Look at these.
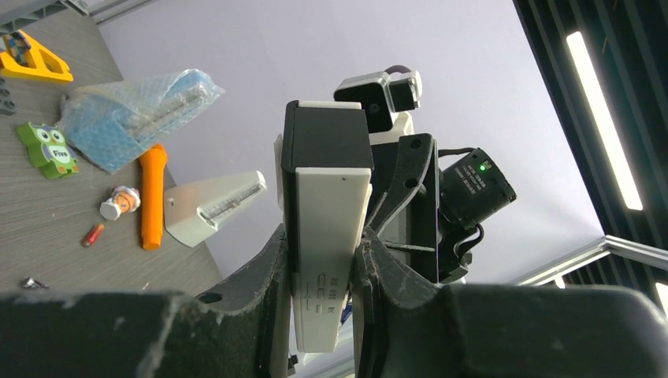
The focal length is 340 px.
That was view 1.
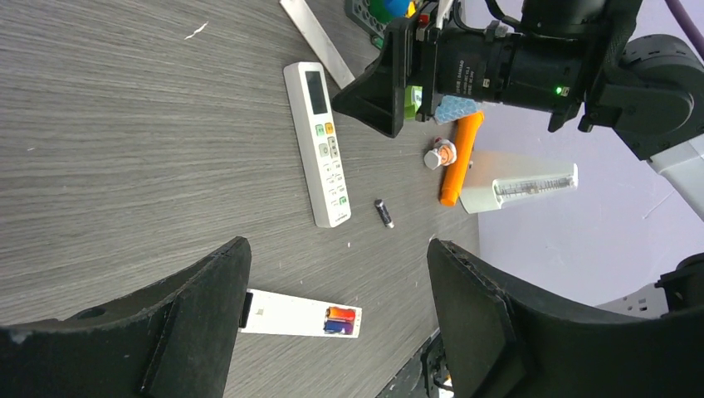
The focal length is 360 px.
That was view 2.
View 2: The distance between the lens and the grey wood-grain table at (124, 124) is 205 mm.
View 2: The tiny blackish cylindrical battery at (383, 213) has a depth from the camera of 440 mm.
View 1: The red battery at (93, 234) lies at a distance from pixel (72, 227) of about 27 mm.
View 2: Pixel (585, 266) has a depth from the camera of 755 mm.
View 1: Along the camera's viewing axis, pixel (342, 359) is 889 mm out.
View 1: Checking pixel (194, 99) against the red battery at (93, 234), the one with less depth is the red battery at (93, 234).
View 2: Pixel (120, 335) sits 60 mm from the camera.
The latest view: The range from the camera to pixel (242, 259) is 132 mm.
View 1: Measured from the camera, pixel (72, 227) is 427 mm away.
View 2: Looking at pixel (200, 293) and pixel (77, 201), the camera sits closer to pixel (200, 293).
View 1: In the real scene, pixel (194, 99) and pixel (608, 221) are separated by 2687 mm, point to point.
